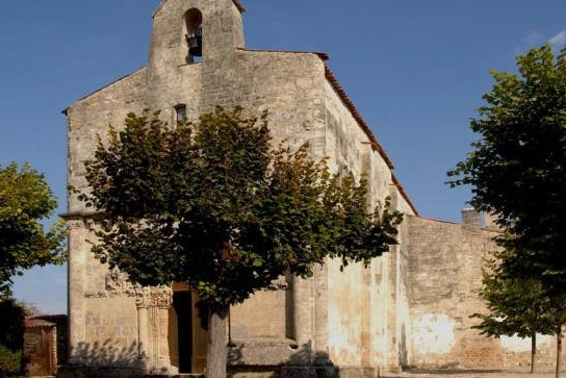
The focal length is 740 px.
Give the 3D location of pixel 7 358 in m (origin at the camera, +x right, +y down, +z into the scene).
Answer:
(-8.55, 5.27, 23.39)

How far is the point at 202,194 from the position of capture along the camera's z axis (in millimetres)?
14562

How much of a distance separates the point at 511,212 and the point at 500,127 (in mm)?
1703

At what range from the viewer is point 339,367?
70.9 feet

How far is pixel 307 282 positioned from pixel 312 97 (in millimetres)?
5251

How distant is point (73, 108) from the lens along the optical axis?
24474 millimetres

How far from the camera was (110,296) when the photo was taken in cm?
2295

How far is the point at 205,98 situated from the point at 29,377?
426 inches

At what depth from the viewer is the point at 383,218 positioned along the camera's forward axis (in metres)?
15.5

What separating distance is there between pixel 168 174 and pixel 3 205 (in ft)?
21.7

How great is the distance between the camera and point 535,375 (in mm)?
27524

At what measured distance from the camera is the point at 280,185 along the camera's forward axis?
49.0ft

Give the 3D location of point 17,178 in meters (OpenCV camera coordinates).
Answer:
(-7.21, -0.28, 20.32)

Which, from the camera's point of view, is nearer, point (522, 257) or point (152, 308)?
point (522, 257)

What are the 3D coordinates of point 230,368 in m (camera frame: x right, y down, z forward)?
(-1.42, 4.85, 20.23)

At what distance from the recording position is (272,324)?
805 inches

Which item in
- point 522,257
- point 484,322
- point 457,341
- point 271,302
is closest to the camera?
point 522,257

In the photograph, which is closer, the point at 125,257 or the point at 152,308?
the point at 125,257

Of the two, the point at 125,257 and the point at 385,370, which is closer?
the point at 125,257

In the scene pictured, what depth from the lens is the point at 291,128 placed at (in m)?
21.2

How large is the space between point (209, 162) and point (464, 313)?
23348 mm

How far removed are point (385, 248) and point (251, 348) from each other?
6.32m

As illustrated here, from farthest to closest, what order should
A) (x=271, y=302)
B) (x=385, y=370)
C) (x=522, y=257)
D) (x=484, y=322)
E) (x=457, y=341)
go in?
(x=457, y=341)
(x=385, y=370)
(x=484, y=322)
(x=271, y=302)
(x=522, y=257)
